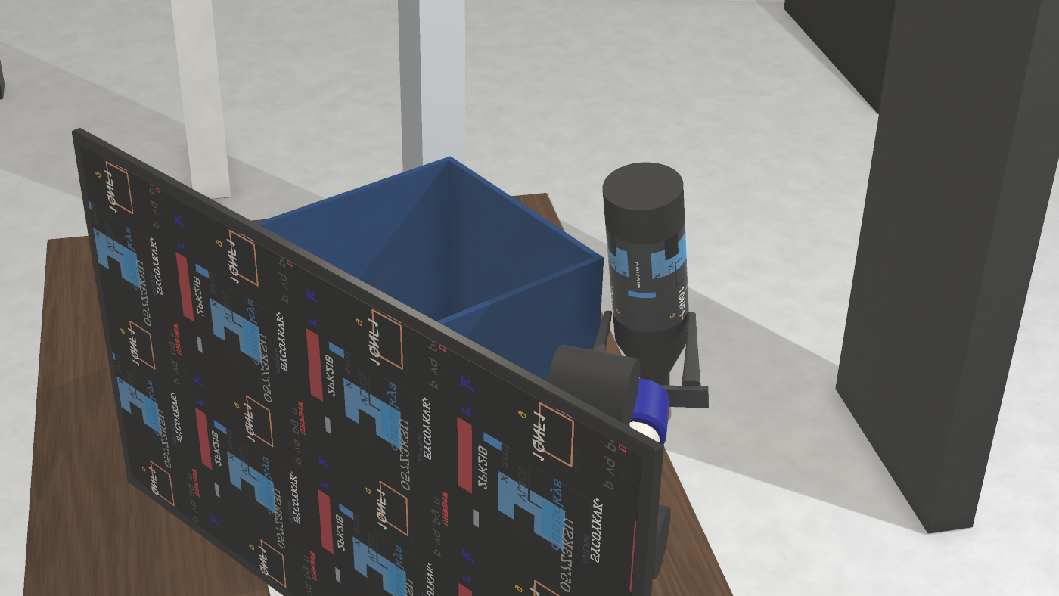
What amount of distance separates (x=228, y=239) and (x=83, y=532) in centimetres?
55.1

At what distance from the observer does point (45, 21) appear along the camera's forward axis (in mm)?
4639

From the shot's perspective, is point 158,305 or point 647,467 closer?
point 647,467

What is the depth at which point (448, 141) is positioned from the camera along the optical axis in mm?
3114

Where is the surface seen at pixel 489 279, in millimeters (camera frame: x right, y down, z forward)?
(-44, -20, 1711)

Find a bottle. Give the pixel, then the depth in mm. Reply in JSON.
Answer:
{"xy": [647, 265], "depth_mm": 1473}

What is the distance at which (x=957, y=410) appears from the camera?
8.740ft

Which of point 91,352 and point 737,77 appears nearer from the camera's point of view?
point 91,352

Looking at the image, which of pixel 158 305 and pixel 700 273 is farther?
pixel 700 273

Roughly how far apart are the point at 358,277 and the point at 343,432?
61.5 centimetres

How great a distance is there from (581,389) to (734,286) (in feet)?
7.38

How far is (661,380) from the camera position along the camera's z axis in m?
1.60

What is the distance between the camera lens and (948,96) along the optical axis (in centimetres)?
256.1

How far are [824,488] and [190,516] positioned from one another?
182.4 cm

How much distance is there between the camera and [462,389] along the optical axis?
974 millimetres

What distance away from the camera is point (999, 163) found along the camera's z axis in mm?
2420

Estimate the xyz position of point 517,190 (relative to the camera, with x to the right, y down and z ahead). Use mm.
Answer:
(-29, -264, 3842)

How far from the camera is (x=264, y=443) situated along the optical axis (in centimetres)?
117.5
